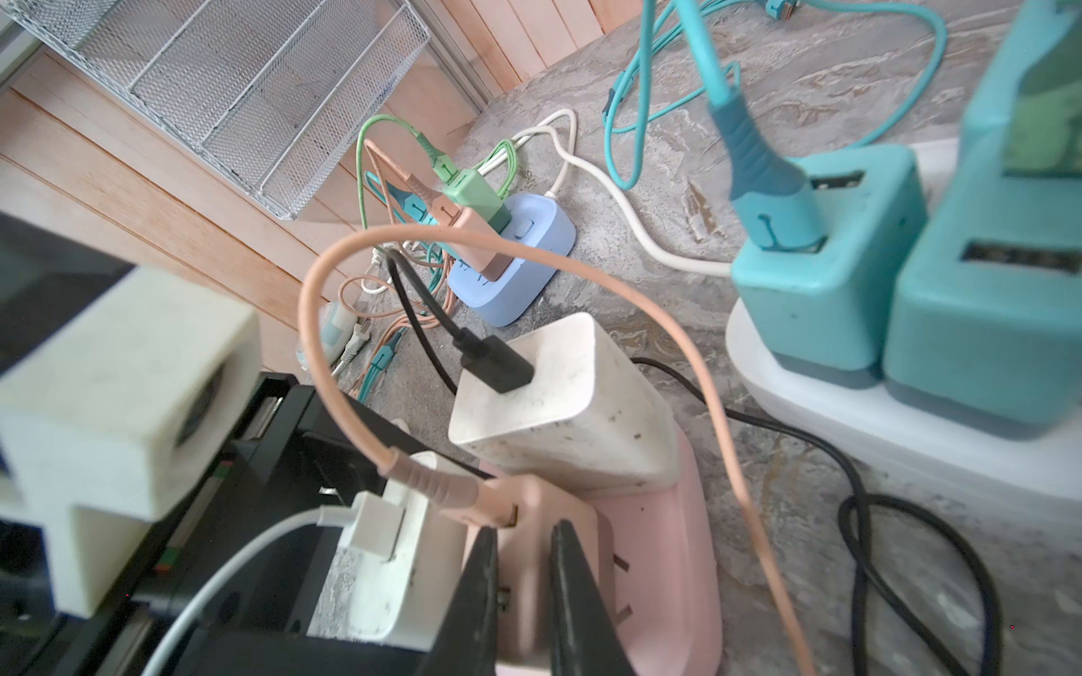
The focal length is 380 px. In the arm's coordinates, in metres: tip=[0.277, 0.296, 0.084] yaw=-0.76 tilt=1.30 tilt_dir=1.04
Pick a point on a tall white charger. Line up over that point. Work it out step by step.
Tall white charger: at (584, 428)
Where the gripper would land: (509, 545)
Gap right in the picture: about 0.026 m
Gap up in the picture: about 0.021 m
Picture right, in the arm's axes = (cos(yaw), sin(yaw)) = (cos(-0.76), sin(-0.76)) = (0.725, -0.689)
Picture up, in the arm's axes = (-sin(yaw), cos(yaw)) = (0.689, 0.725)
Move = gap right * picture right + gap up * picture up = 0.026 * (0.725, -0.689) + 0.021 * (0.689, 0.725) = (0.033, -0.003) m
Goal = tip + move = (0.277, 0.296) + (0.033, -0.003) = (0.310, 0.293) m
Length of the move = sqrt(0.033^2 + (-0.003)^2) = 0.033 m
Lined up before the move (within 0.02 m)? 0.033 >= 0.02, so no
